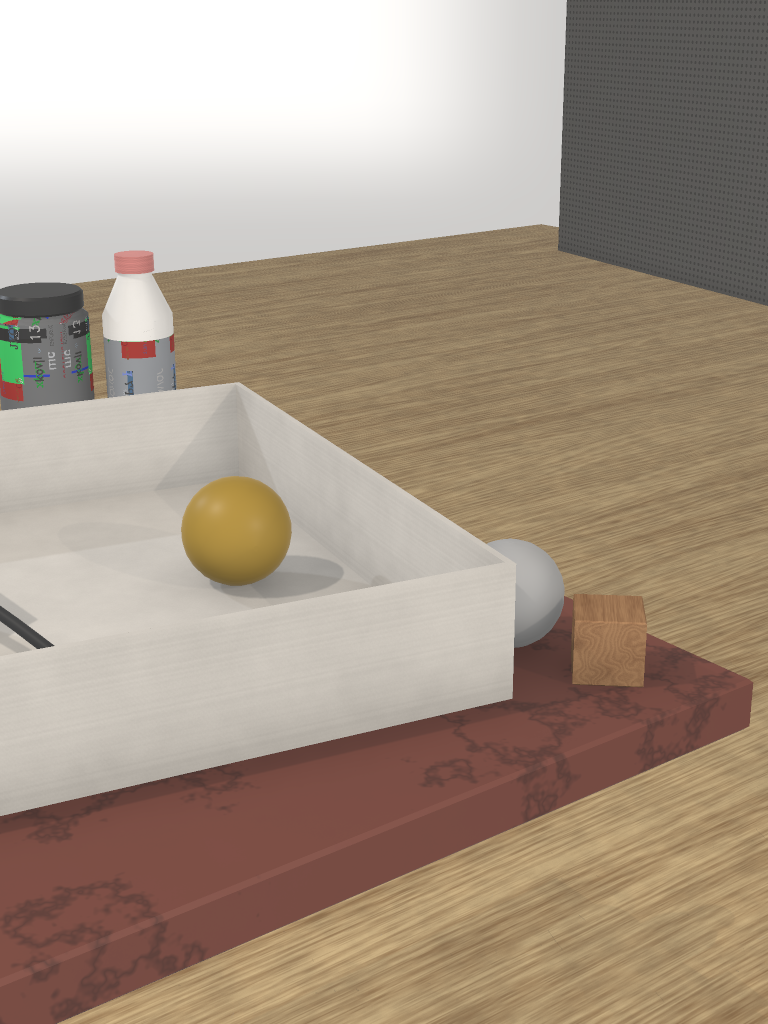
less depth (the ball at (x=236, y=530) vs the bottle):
the ball
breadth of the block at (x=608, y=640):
0.038 m
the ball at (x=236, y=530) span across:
0.065 m
